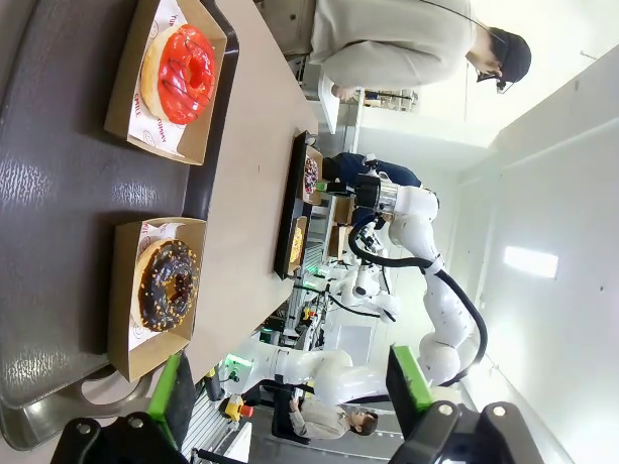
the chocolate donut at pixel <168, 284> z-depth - 0.33 metres.
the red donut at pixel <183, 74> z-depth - 0.28 metres.
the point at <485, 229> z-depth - 3.94 metres.
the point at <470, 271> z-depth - 4.15 metres.
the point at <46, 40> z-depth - 0.17 metres.
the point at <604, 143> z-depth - 1.93 metres.
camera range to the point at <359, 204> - 1.00 metres.
